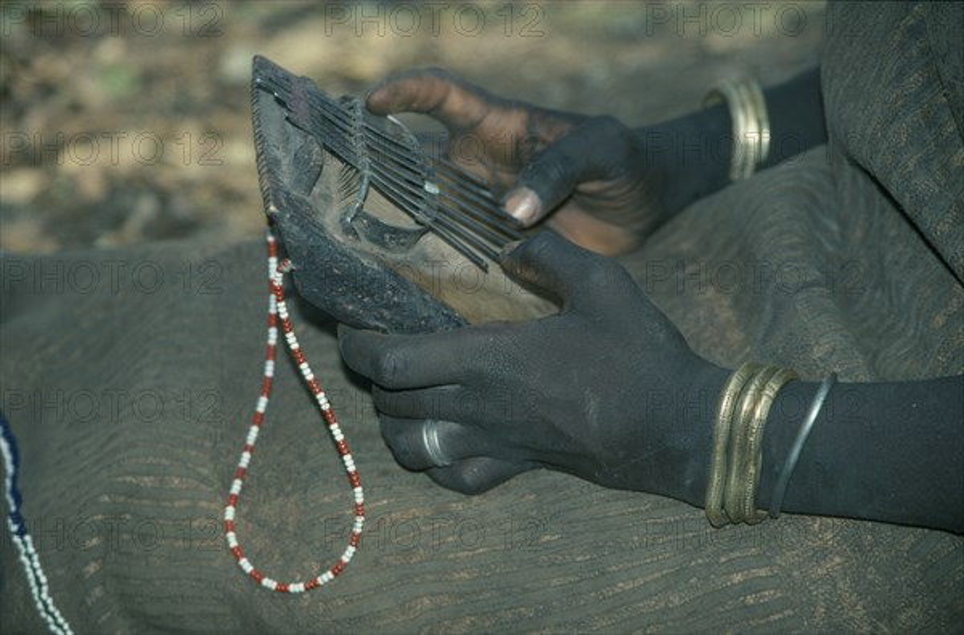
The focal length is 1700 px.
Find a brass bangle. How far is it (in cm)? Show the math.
Position in the image: (723, 441)
Edges: (710, 523), (746, 362)
Span in the image = sqrt((746 - 710)**2 + (523 - 362)**2) = 165 px
Real span ~ 6.4 cm
Distance from the camera = focal length * real span / span in the image = 1700 * 6.4 / 165 = 65.9 cm
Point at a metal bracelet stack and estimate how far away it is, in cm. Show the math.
Position in the image: (741, 442)
Edges: (725, 523), (757, 364)
Span in the image = sqrt((757 - 725)**2 + (523 - 364)**2) = 162 px
Real span ~ 6.3 cm
Distance from the camera = focal length * real span / span in the image = 1700 * 6.3 / 162 = 66.1 cm
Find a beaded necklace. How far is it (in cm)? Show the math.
Position in the image: (256, 430)
Edges: (269, 230), (298, 590)
Span in the image = sqrt((298 - 269)**2 + (590 - 230)**2) = 361 px
Real span ~ 15.5 cm
Distance from the camera = focal length * real span / span in the image = 1700 * 15.5 / 361 = 73.0 cm
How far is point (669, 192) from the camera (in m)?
0.872
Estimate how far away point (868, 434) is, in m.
0.645
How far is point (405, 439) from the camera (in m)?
0.723
